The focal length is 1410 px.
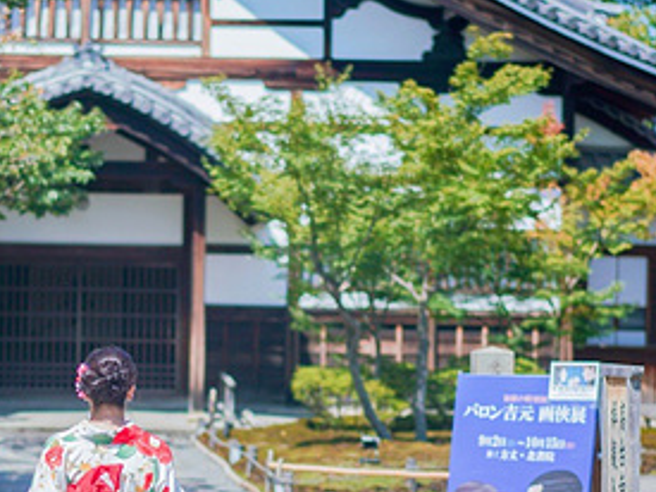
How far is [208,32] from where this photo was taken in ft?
70.7

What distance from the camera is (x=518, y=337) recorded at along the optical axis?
64.4ft

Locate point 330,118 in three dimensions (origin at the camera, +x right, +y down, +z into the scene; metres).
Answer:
(0.02, -1.51, 16.88)

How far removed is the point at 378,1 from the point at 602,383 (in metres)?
14.5

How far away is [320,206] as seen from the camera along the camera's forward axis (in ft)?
55.7

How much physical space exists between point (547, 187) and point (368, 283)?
11.1 feet

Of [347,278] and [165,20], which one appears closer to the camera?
[347,278]

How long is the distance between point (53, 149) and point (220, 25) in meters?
4.74

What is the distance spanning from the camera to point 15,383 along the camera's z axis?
72.3ft

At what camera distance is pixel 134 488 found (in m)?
5.61

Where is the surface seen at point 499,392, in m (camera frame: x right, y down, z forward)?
(1.21, 1.05, 10.21)

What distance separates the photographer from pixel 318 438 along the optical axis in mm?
18720

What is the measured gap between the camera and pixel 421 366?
725 inches

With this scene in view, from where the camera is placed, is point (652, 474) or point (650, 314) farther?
point (650, 314)

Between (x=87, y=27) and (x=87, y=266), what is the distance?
3768 mm

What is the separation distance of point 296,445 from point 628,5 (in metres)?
17.8

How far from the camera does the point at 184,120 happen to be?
20.0 meters

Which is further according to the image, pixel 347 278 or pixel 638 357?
pixel 638 357

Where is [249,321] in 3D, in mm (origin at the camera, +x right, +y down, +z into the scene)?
(-1231, 1172, 21966)

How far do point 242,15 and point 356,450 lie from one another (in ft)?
24.5

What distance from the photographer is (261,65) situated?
21.5 metres
